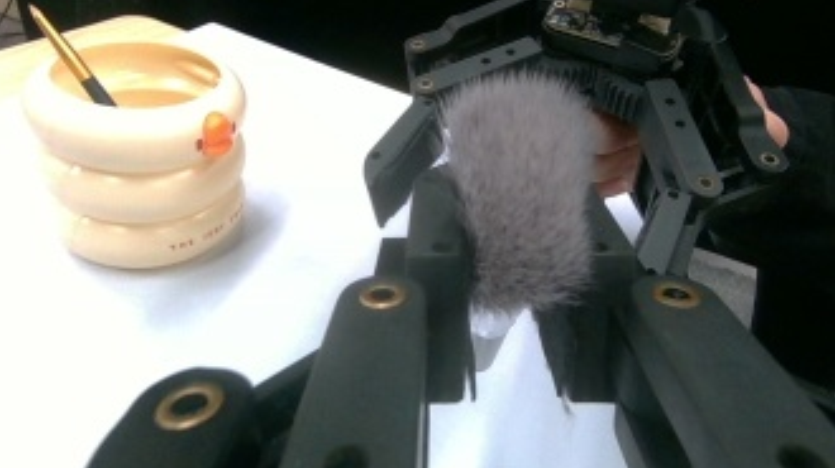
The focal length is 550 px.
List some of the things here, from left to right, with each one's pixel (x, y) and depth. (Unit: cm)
- paintbrush: [61, 46], 27.0 cm
- cream ribbed pen holder: [153, 178], 26.5 cm

